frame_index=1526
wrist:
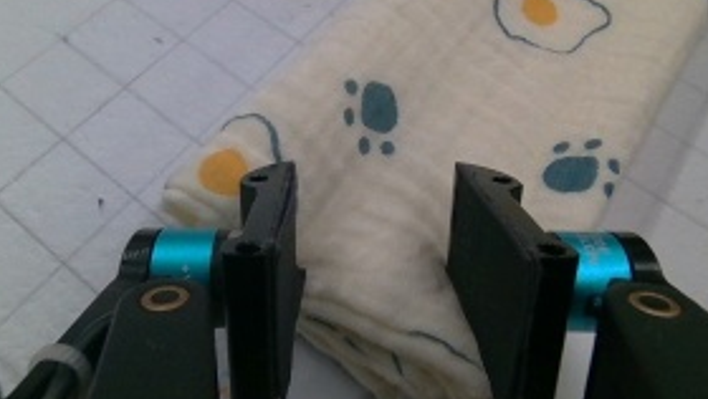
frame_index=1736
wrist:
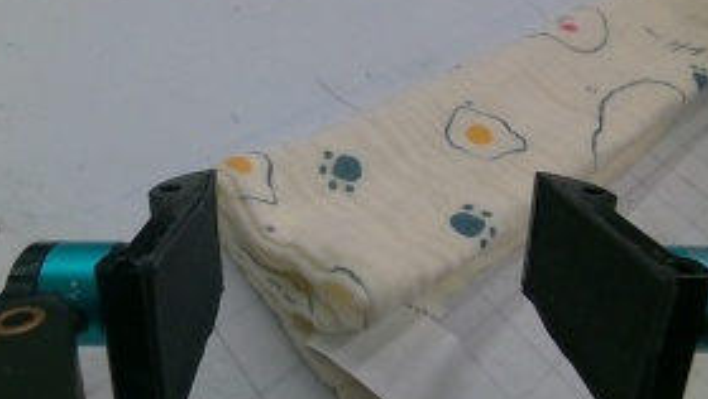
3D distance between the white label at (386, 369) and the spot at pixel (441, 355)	1.8 cm
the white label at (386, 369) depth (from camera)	15.0 cm
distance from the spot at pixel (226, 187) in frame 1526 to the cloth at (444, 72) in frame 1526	6.0 cm
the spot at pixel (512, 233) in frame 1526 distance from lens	7.6 cm
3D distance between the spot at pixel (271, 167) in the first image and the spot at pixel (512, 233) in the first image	4.0 cm
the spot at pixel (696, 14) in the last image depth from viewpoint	28.4 cm
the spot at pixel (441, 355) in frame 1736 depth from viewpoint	15.8 cm
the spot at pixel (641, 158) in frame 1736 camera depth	24.2 cm
